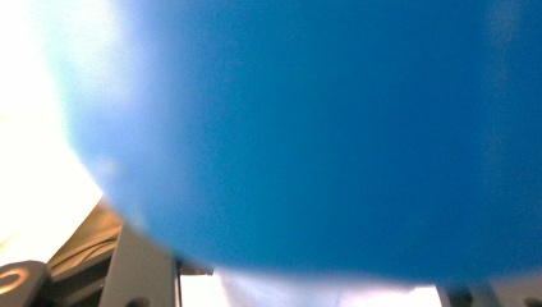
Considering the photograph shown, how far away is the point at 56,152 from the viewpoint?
26.3 cm

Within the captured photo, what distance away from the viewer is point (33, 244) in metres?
0.231

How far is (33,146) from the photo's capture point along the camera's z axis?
9.77 inches

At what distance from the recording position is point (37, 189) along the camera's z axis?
24.0 cm

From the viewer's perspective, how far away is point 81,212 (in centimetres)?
26.5

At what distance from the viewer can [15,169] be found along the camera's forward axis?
22.9 cm

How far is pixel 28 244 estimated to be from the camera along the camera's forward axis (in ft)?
0.753

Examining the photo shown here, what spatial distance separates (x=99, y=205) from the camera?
1.012ft
